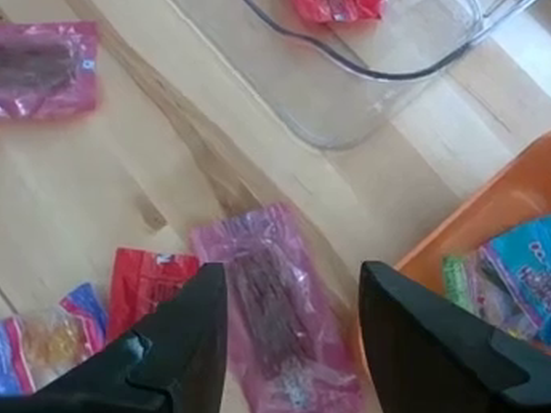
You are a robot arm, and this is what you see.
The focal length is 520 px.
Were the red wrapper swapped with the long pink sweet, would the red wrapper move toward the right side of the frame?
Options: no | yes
yes
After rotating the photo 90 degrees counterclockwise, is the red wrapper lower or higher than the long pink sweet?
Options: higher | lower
lower
